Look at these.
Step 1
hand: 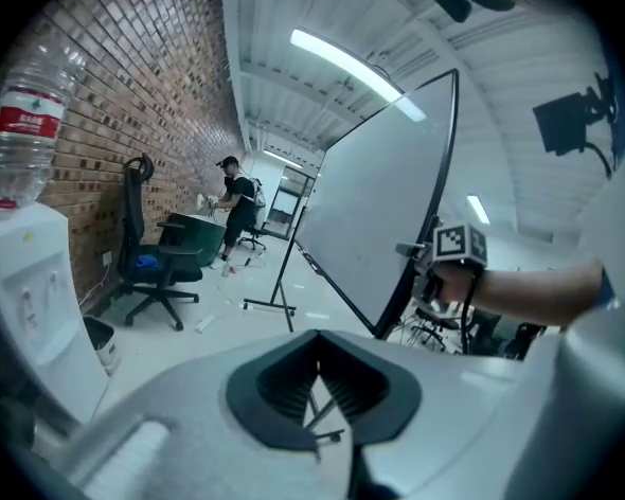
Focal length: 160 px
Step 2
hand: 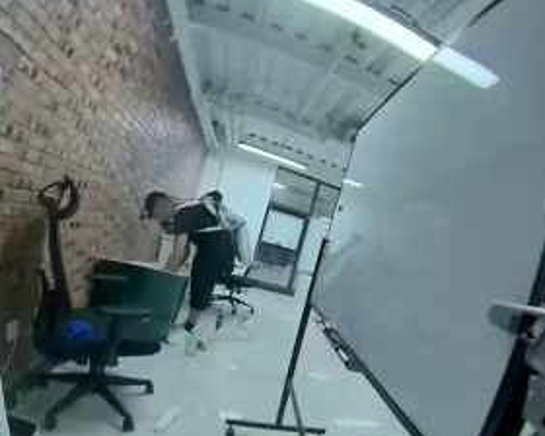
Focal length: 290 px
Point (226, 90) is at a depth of 12.5 ft.
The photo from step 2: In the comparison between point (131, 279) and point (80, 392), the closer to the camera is point (80, 392).
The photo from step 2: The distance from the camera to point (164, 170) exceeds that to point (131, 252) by 1.4 ft.
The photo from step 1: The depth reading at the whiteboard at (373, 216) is 1.6 ft.
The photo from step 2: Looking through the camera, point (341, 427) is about 4.7 ft away.
